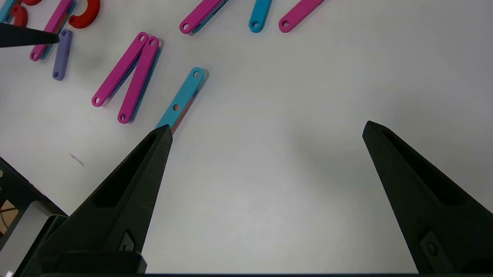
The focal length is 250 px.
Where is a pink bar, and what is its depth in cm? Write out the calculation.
Pixel: (117, 74)
Edge pixels: (94, 105), (146, 33)
Apparent size = √((146 - 94)² + (105 - 33)²) = 89 px
True size ≈ 13.0 cm
Distance = focal length · true size / apparent size = 250 · 13.0 / 89 = 36.5 cm
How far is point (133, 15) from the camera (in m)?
0.38
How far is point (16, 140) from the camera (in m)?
0.41
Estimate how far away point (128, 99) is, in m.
0.34
